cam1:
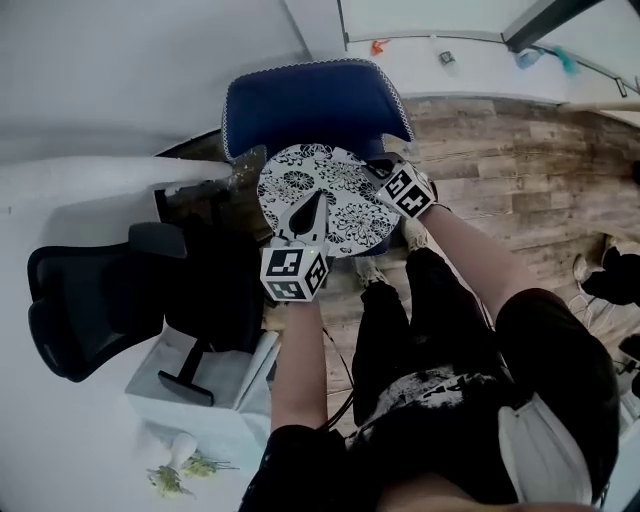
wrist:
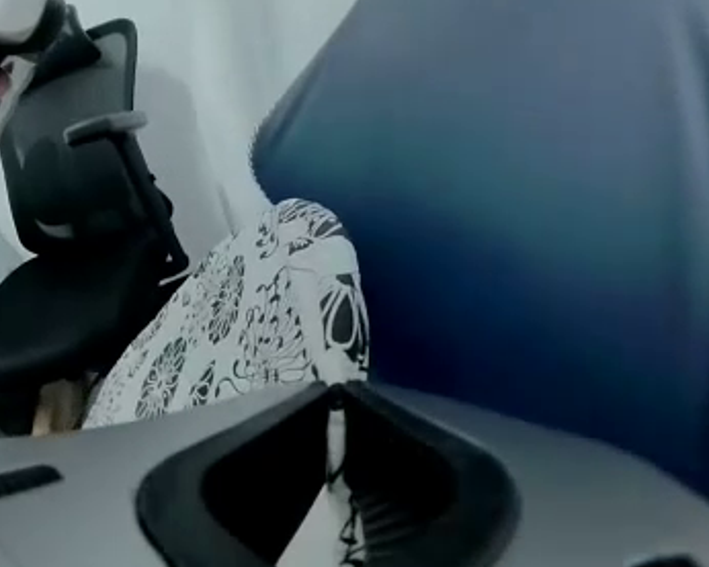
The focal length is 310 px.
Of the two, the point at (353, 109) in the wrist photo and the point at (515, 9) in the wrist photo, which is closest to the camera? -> Closer: the point at (515, 9) in the wrist photo
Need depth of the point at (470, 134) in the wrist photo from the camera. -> I'd estimate 14.6 cm.
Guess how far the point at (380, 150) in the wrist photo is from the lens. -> Its depth is about 20.6 cm.
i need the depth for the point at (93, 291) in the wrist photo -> It's 52.5 cm away.
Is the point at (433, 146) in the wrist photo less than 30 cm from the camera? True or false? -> True.
